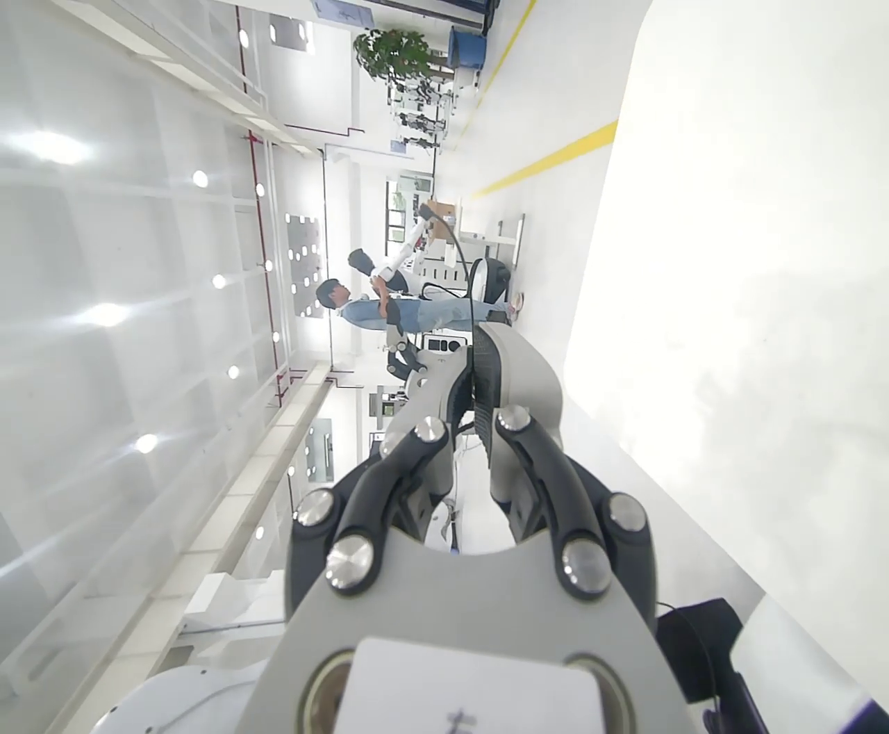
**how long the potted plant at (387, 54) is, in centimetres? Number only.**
110.3

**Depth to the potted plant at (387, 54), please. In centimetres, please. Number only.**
428.6

